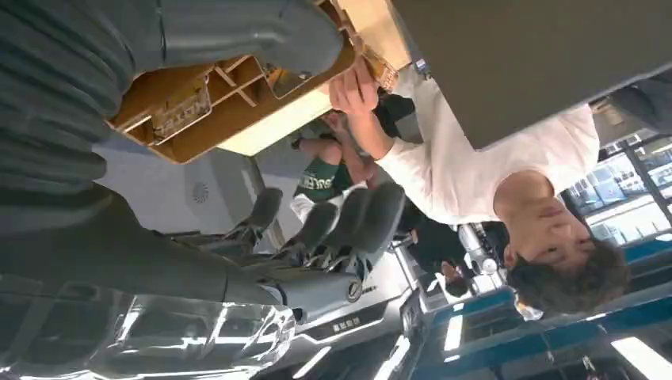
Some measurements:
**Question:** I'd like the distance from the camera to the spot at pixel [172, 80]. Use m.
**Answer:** 0.261 m

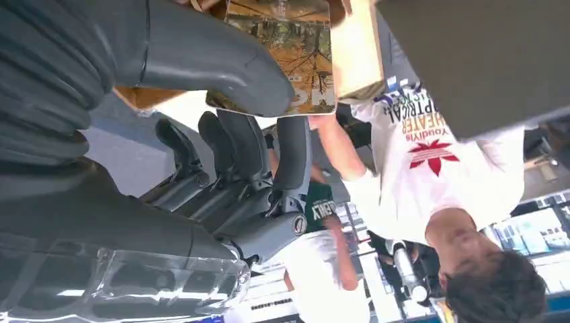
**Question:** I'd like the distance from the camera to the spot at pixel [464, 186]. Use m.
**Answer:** 0.747 m

